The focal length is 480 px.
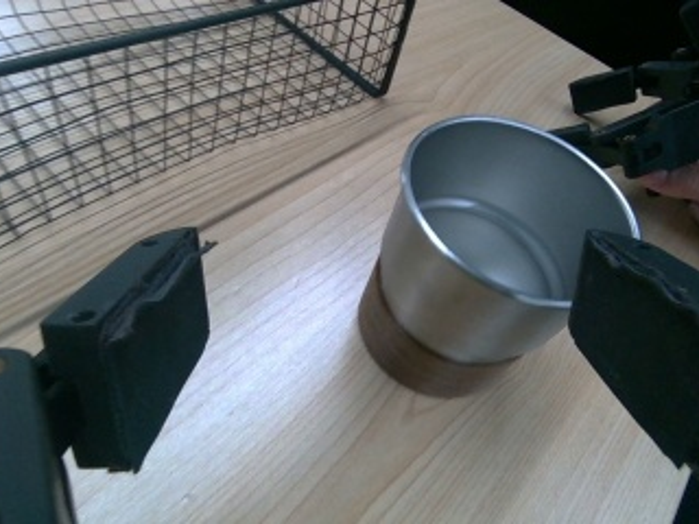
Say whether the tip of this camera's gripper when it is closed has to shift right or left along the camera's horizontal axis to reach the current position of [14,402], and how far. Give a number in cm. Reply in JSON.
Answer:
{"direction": "left", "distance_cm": 4.9}

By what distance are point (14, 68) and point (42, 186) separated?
9.4 cm

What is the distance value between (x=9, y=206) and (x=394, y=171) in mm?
187

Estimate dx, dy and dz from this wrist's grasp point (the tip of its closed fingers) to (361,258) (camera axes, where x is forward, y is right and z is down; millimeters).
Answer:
(122, -1, 3)

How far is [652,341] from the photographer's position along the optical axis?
7.7 centimetres

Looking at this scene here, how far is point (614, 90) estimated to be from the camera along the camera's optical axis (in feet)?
1.05

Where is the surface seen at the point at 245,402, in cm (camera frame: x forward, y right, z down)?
(18.0, -3.9, 5.3)

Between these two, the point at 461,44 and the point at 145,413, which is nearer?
the point at 145,413

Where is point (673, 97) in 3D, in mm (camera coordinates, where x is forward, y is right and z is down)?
(285, 200, -102)

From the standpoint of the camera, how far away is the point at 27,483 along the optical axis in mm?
49

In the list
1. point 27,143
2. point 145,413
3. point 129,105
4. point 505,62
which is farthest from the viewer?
point 505,62

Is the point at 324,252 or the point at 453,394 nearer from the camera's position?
the point at 453,394

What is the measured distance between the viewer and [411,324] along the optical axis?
0.16m

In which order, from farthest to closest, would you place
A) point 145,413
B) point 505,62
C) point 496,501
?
point 505,62 > point 496,501 > point 145,413

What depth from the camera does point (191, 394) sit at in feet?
0.58

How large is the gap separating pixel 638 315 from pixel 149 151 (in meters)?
0.23

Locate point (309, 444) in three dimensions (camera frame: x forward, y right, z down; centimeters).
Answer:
(17.5, -1.5, 6.7)

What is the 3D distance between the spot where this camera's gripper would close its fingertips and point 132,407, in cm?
6.0

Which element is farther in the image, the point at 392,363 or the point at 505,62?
the point at 505,62

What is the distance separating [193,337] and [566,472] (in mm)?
163

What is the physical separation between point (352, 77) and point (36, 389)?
0.947 feet

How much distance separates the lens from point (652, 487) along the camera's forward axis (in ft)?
0.61

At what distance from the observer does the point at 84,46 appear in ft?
0.48

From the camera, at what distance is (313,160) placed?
0.26 metres

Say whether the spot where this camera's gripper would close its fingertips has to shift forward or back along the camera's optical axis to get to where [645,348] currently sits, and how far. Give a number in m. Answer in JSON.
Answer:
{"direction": "back", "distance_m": 0.029}

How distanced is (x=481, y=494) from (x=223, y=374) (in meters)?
0.11

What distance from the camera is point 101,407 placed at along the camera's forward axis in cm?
7.0
